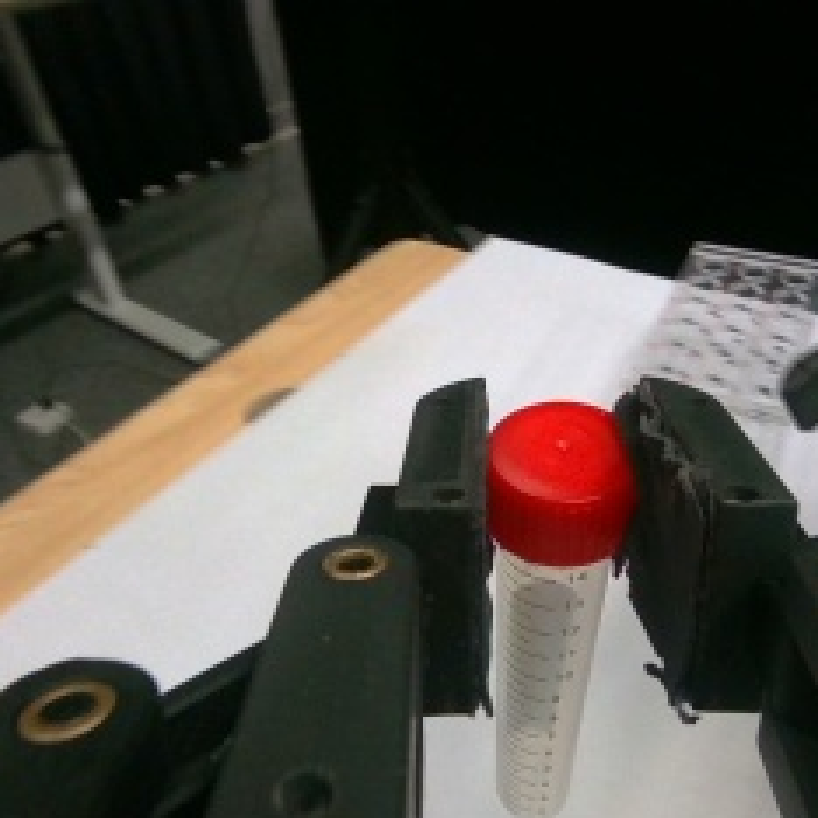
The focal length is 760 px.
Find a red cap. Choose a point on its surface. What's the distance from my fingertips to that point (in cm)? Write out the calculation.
Where the fingertips would meet: at (554, 471), depth ≈ 11.4 cm
Red cap: at (557, 459), depth ≈ 9.2 cm
Forward = object depth − fingertip depth = 9.2 − 11.4 = -2.2 cm
Right of the fingertips ≈ -0.1 cm
Down from the fingertips ≈ -0.3 cm
Straight-line distance = √(forward² + right² + down²) = √((-2.2)² + (-0.1)² + (-0.3)²) = 2.2 cm
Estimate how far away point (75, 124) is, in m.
2.002
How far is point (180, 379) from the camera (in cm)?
155.5
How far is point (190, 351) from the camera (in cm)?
159.5
